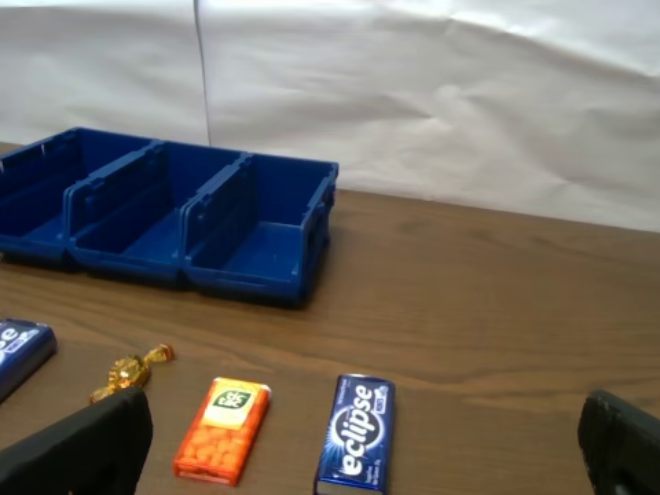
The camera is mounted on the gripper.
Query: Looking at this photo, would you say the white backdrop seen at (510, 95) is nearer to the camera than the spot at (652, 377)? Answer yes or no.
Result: no
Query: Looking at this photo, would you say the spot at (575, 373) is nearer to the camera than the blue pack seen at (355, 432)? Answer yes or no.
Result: no
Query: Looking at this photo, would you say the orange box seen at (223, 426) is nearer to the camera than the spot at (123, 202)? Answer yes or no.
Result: yes
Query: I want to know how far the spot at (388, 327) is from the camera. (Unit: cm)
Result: I'd say 38.0 centimetres.
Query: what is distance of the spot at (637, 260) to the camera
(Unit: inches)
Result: About 19.8 inches from the camera.
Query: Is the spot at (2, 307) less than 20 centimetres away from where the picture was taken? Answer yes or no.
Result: no
